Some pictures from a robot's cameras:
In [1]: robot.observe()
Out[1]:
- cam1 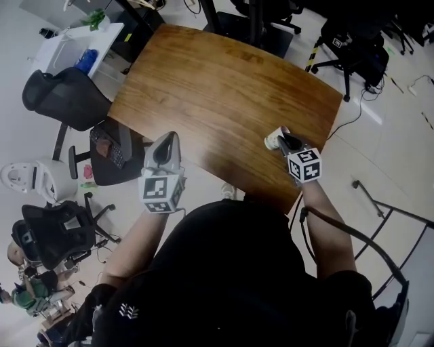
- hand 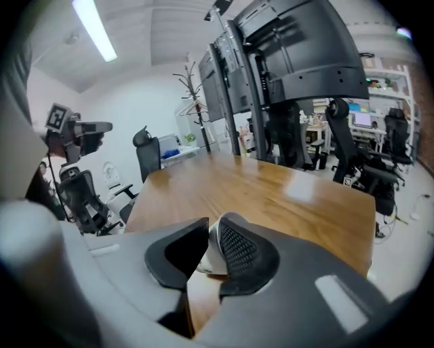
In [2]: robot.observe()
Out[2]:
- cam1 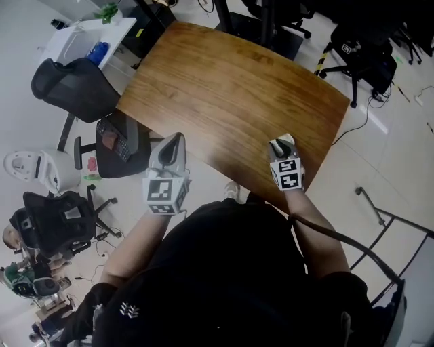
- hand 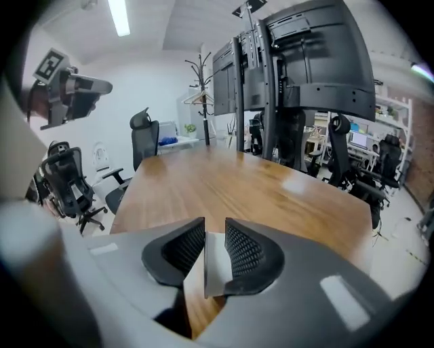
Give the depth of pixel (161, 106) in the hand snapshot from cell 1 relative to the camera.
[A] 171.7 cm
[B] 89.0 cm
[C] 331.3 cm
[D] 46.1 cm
A
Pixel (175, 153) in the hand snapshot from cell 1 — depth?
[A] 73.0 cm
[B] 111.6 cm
B
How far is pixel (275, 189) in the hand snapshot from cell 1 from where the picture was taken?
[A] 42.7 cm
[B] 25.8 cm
B
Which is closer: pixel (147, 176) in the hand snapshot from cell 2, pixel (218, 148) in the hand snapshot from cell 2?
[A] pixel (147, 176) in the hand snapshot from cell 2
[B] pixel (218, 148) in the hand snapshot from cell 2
A
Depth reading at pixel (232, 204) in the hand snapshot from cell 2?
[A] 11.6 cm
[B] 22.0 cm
B
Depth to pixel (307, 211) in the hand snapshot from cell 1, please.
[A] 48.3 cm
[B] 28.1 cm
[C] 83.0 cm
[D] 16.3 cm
D
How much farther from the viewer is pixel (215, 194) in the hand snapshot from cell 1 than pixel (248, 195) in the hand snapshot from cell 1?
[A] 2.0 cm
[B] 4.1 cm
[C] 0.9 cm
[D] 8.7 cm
B
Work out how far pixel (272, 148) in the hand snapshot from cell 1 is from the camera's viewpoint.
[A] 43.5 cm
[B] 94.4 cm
B
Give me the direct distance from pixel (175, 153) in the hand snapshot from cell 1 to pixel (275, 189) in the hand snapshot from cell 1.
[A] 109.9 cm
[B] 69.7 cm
A
